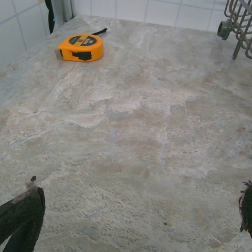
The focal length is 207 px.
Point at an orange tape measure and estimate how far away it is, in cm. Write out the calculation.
Pixel: (81, 47)
Edge pixels: (59, 53), (102, 44)
Size in pixels = √((102 - 59)² + (53 - 44)²) = 44 px
True size ≈ 6.4 cm
Depth = focal length × true size / size in pixels = 207 × 6.4 / 44 = 30.1 cm
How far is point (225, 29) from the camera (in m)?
0.368
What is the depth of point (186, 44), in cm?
37.5
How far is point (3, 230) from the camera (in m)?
0.069
